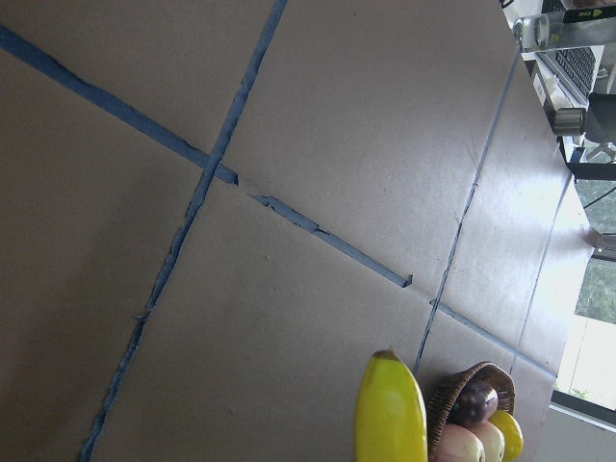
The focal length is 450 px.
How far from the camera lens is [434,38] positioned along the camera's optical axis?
0.49 metres

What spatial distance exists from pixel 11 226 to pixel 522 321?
879 mm

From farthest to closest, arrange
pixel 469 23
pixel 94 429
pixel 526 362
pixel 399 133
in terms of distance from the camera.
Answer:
pixel 526 362 → pixel 469 23 → pixel 399 133 → pixel 94 429

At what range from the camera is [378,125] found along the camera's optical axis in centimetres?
44.3

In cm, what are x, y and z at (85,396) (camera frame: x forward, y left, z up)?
(27.1, 13.5, -9.9)

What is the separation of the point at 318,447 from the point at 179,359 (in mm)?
210

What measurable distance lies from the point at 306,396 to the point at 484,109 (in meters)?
0.45

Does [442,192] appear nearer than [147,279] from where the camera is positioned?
No

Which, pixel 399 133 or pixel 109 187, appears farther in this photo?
pixel 399 133

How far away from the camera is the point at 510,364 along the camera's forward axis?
0.86 m

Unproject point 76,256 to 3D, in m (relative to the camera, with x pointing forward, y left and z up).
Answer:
(0.255, 0.132, -0.013)

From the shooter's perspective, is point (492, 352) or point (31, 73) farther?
point (492, 352)

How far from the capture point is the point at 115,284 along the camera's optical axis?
274 millimetres

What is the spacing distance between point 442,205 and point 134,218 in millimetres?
401

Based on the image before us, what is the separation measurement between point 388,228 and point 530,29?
2.179ft

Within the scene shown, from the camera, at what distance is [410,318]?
549mm

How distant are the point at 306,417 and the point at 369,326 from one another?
0.12 meters

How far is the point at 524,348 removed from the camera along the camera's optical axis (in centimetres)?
91.1

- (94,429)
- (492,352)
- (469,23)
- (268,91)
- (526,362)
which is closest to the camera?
(94,429)

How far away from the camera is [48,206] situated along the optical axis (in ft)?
0.79

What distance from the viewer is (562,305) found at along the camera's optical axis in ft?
3.58

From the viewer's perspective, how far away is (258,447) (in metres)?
0.39

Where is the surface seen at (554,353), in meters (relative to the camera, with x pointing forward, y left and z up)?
(1.104, -0.609, -0.297)
